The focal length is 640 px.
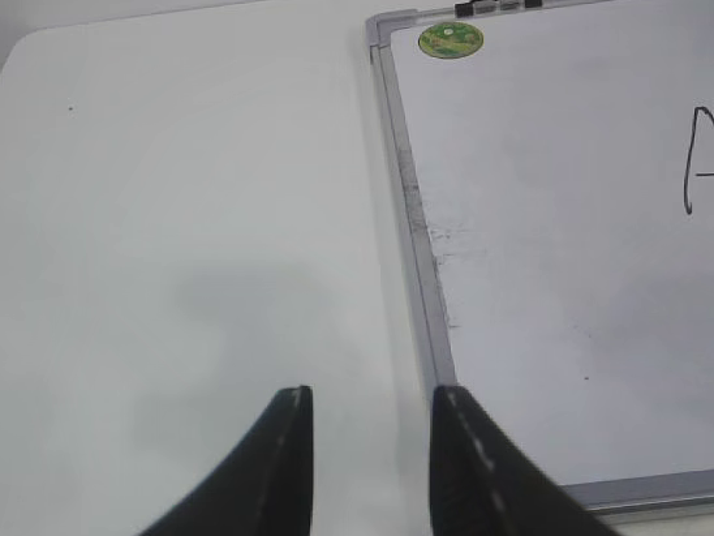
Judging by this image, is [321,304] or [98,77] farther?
[98,77]

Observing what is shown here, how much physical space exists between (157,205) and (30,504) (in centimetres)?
21.4

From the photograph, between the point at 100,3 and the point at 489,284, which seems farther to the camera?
the point at 100,3

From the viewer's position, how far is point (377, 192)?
0.452 metres

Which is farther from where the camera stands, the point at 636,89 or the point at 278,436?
the point at 636,89

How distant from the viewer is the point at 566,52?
0.528 meters

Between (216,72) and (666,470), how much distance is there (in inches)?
18.19

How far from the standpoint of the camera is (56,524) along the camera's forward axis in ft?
1.064

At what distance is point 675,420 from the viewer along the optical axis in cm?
32.4

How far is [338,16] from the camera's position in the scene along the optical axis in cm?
60.7

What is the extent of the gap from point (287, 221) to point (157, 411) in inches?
6.07

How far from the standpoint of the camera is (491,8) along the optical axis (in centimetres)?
58.0

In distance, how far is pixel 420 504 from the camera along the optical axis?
31.3 centimetres

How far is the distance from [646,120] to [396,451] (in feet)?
1.009

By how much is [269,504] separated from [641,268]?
0.357 metres

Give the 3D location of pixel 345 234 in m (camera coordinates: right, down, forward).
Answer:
(-0.007, -0.023, 0.430)

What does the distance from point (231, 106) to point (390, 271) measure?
22.6cm

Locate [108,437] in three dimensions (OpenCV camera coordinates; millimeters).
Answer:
(-135, 92, 352)

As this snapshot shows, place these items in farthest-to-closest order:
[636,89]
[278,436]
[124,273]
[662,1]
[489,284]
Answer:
1. [662,1]
2. [636,89]
3. [124,273]
4. [489,284]
5. [278,436]

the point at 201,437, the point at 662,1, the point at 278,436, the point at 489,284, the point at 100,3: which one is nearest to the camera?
the point at 278,436

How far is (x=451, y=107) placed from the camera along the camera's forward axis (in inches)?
19.63

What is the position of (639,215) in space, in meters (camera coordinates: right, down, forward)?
(0.180, -0.033, 0.410)

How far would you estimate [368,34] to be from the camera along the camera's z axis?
0.575 metres
